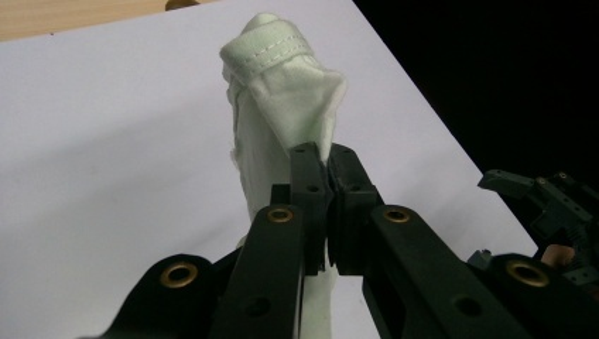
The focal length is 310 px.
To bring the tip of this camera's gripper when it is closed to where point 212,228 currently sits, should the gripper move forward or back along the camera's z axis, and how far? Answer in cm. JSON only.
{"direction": "forward", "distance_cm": 16.2}

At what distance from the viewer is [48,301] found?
0.697 ft

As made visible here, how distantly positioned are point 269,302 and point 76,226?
0.814ft

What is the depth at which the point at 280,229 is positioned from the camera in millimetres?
69

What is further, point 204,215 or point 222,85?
point 222,85

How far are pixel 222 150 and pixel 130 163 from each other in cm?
8.1

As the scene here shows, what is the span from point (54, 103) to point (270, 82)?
24.4 centimetres

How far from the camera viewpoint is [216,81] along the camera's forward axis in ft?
1.075

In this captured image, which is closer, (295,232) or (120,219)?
(295,232)

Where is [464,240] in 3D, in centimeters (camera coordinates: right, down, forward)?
(20.8, 9.0, 38.6)

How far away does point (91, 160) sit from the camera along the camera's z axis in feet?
0.833

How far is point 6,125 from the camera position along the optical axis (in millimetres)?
239

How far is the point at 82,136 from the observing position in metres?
0.258

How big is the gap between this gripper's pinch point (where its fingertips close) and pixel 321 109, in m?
0.027

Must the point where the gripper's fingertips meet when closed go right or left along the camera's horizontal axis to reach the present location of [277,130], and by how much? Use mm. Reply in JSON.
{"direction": "left", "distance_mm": 18}

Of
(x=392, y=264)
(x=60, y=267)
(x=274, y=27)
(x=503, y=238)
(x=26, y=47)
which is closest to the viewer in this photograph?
(x=392, y=264)

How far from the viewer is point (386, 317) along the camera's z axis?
0.233 ft

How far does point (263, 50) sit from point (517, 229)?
47.3 centimetres

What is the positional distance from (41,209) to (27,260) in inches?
1.45

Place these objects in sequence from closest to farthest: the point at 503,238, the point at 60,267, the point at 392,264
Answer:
the point at 392,264
the point at 60,267
the point at 503,238

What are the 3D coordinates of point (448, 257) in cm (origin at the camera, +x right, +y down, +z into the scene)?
(3.0, 1.8, 6.2)

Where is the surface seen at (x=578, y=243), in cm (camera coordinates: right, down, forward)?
(23.0, 6.1, 25.1)

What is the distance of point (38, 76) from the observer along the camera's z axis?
0.854ft

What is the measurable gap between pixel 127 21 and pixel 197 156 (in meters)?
0.159

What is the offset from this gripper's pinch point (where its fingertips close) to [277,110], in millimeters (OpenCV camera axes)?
(-18, -24, 6)

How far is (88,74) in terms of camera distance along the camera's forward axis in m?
0.277
